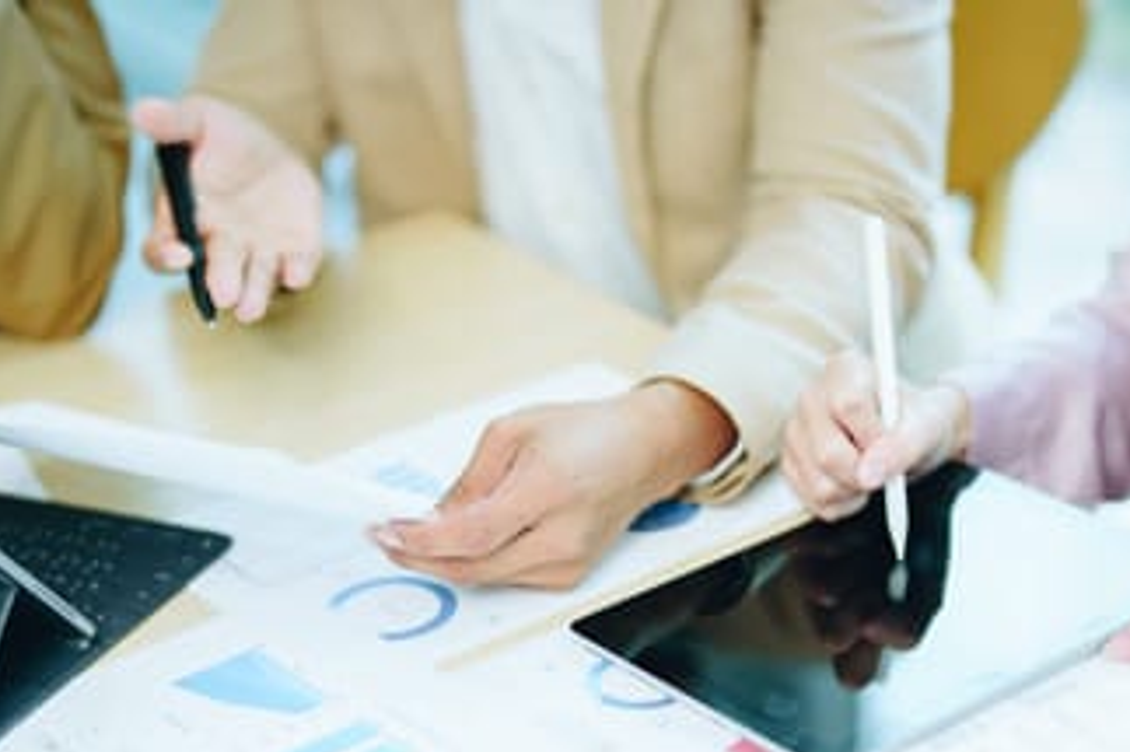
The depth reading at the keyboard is 0.97 m.
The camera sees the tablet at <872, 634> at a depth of 0.93 m.
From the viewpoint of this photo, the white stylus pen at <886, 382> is 0.98 m away.
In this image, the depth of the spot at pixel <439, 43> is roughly 1.28 m.
